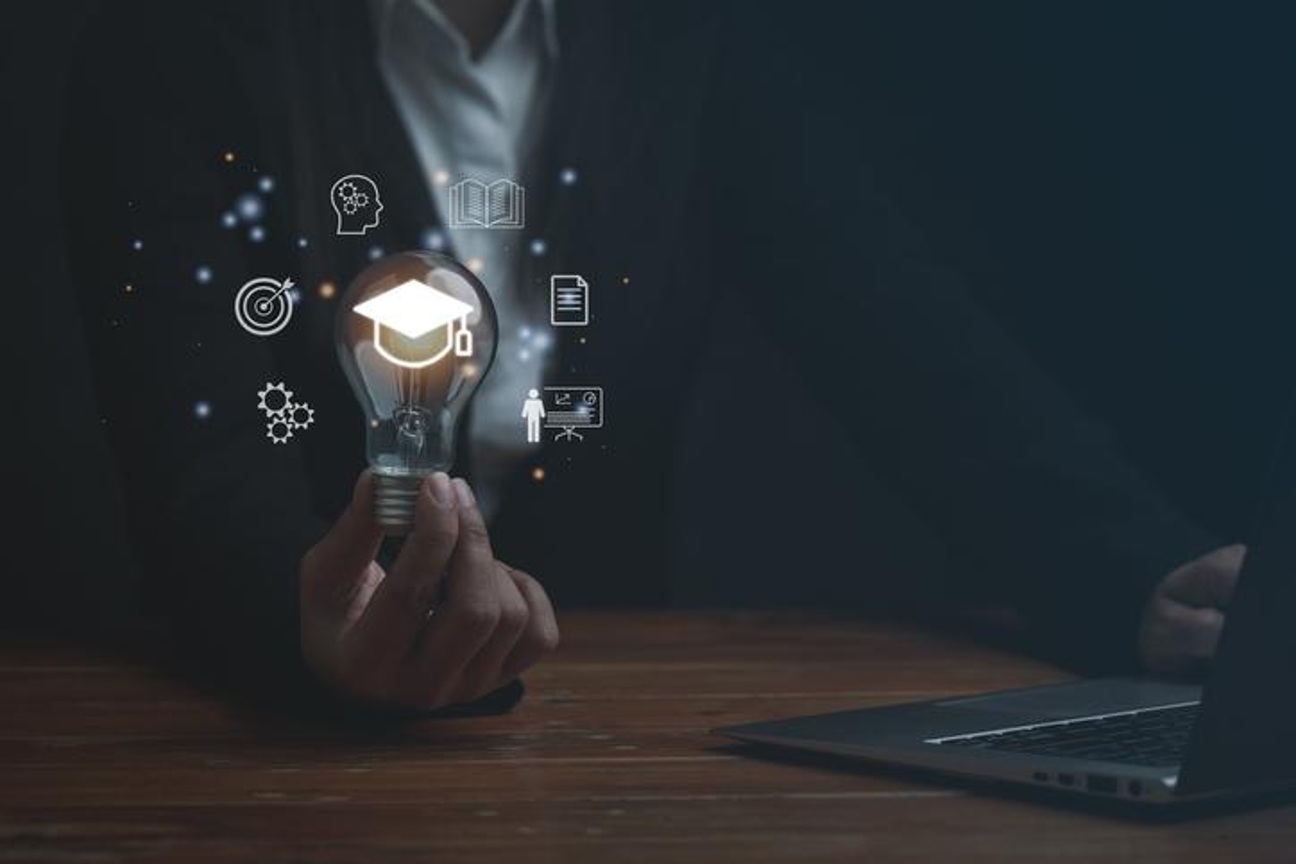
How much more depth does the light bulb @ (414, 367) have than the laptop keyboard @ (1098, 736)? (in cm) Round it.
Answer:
My estimate is 13 cm.
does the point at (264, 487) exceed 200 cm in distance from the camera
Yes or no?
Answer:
No.
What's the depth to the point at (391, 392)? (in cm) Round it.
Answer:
Estimated at 93 cm.
